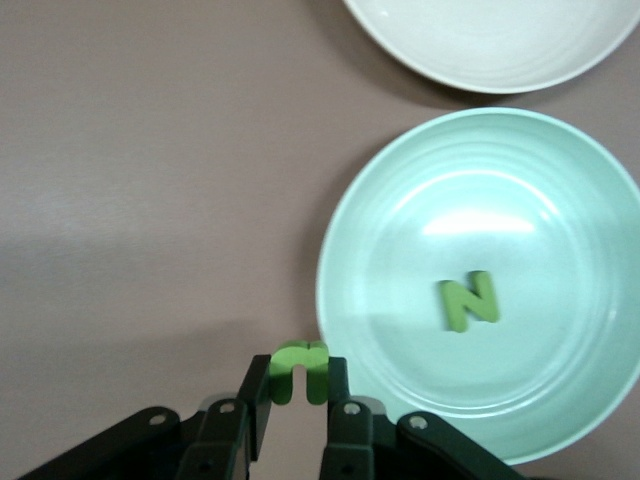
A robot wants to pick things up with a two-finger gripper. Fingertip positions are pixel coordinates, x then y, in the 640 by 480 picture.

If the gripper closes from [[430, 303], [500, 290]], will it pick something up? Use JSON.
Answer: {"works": true}

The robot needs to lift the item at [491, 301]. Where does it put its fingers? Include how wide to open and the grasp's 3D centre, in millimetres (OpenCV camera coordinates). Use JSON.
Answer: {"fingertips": [[425, 311], [506, 286]], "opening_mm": 52, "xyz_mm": [86, 33, 233]}

